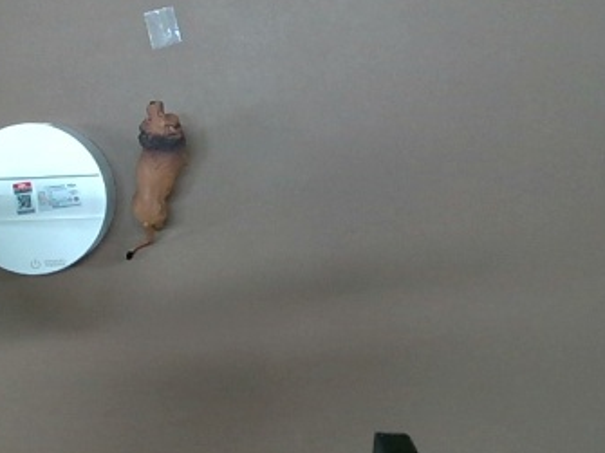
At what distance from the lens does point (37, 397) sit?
0.570m

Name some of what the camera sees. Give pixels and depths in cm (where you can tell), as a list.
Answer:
- small clear scrap [163,26]
- lion statue [156,172]: 49.4 cm

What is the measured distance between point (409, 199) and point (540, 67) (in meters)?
0.143

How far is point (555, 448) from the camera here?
603 millimetres

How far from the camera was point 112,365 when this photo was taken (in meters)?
0.570

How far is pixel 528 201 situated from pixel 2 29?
0.439 meters

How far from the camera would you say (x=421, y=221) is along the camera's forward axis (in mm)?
570

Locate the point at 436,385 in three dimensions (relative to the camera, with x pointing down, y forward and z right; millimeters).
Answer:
(127, 589, 105)

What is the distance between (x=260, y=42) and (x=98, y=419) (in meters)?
0.337

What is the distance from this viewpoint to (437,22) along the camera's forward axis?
54.9 cm

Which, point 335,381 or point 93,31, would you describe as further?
point 335,381

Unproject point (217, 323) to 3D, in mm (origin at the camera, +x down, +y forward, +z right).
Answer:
(79, 571, -70)

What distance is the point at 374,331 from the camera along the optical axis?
58.0 cm

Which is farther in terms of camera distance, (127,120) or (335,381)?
(335,381)

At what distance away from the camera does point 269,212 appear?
562mm

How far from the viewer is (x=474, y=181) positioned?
1.865ft

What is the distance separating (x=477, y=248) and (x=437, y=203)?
0.048 m
